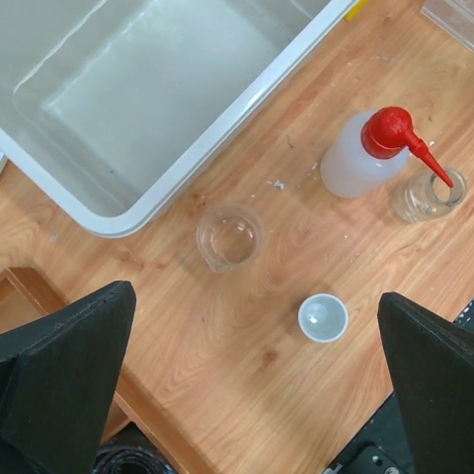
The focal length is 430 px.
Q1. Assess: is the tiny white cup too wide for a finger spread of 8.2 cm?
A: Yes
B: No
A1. B

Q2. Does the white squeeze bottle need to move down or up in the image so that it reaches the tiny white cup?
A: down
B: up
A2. A

